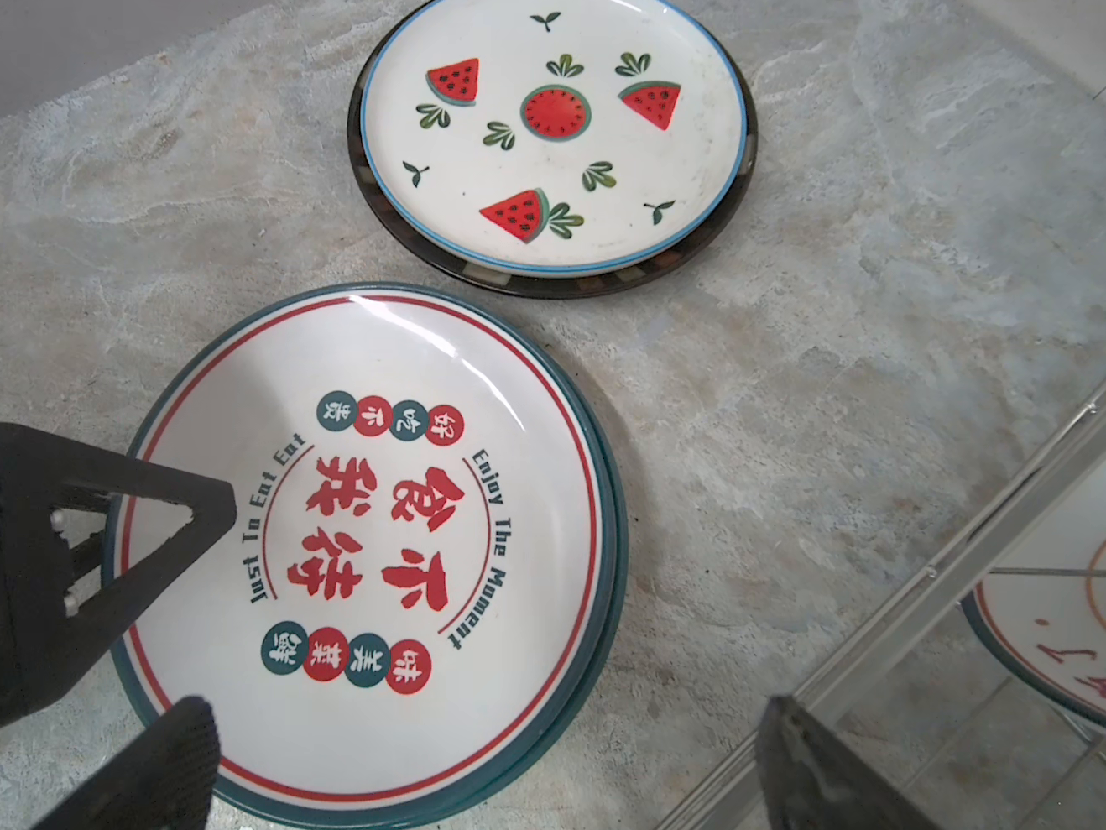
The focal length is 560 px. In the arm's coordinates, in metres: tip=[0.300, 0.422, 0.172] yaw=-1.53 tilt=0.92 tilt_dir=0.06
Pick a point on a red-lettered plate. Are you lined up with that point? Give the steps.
Red-lettered plate: at (365, 547)
Spot straight below the gripper: (473, 715)
Error right in the picture ≈ -0.045 m
Error up in the picture ≈ 0.059 m
Picture right, in the arm's axes = (cos(yaw), sin(yaw)) = (cos(-1.53), sin(-1.53)) = (0.041, -0.999)
Picture up, in the arm's axes = (-sin(yaw), cos(yaw)) = (0.999, 0.041)
Move = error right × picture right + error up × picture up = -0.045 × (0.041, -0.999) + 0.059 × (0.999, 0.041) = (0.057, 0.047) m
Target = tip + move = (0.300, 0.422) + (0.057, 0.047) = (0.357, 0.469) m
Length of the move = √(0.057² + 0.047²) = 0.074 m
Lined up (within 0.02 m)? 0.074 ≥ 0.02, so no
